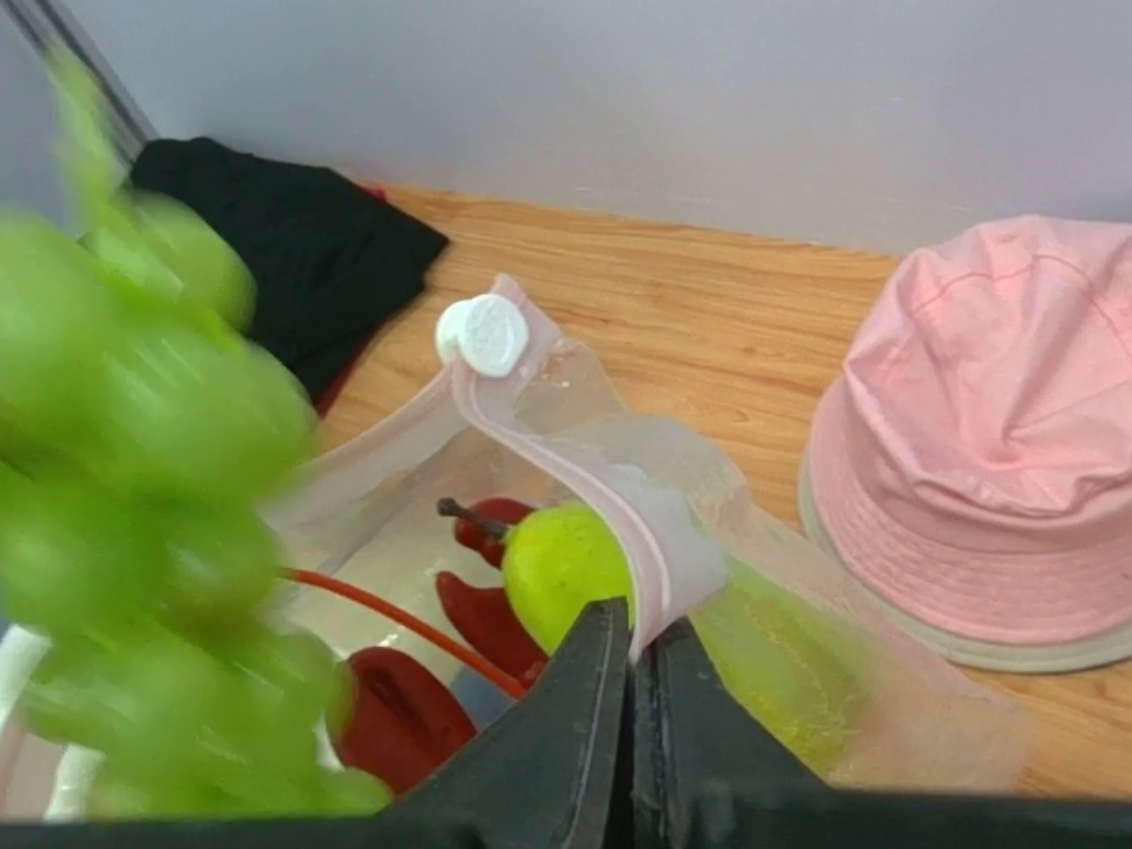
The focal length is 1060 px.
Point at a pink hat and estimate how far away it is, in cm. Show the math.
Pixel: (1055, 464)
Endpoints: (1054, 221), (1054, 670)
Span in the image = 670 − 221 = 449 px
Real span ≈ 21.9 cm
Depth = focal length × real span / span in the image = 1060 × 21.9 / 449 = 51.7 cm
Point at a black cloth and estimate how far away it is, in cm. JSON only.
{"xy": [338, 250], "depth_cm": 75.9}
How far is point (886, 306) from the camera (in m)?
0.519
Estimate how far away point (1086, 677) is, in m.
0.531
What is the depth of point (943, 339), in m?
0.523
